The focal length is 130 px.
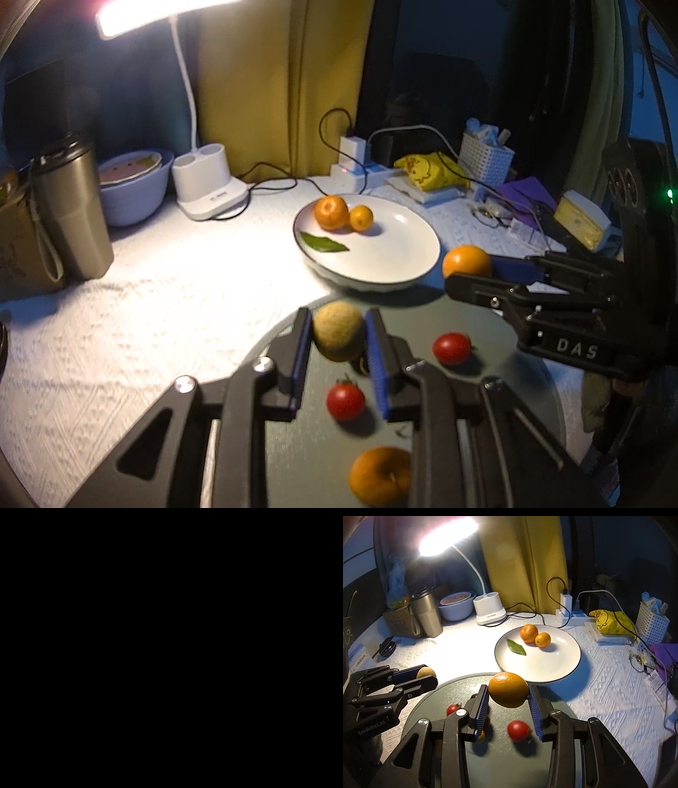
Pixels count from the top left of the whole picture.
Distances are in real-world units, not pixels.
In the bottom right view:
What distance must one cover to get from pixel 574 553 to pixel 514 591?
0.849 feet

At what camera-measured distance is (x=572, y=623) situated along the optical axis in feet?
1.169

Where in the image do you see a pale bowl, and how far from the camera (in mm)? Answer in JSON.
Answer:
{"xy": [456, 603], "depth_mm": 376}

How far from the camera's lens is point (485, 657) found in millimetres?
297

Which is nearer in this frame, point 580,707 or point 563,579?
point 580,707

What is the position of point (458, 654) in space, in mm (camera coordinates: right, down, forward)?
(-131, 5, 313)

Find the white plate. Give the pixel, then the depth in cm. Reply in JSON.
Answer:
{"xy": [552, 667], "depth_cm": 24.4}

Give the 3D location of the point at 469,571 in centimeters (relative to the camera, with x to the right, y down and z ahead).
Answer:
(-13.7, -26.9, 36.1)

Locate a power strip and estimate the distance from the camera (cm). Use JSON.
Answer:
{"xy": [573, 615], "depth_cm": 35.7}

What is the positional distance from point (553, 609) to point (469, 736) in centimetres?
43.8

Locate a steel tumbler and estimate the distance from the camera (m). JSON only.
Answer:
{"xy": [427, 614], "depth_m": 0.328}

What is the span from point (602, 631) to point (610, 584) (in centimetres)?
24.5

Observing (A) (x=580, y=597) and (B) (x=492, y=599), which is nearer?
(A) (x=580, y=597)

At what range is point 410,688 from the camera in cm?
10.3

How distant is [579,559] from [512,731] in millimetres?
491

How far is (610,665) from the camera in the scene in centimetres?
22.8

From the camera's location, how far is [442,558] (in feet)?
1.242

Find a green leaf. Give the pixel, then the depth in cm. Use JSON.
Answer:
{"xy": [516, 646], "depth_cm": 30.3}

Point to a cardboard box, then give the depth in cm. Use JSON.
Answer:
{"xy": [401, 620], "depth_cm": 35.1}

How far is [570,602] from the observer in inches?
13.39

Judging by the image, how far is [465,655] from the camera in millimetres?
308

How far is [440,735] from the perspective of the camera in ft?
0.194

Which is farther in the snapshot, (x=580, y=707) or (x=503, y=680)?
(x=580, y=707)
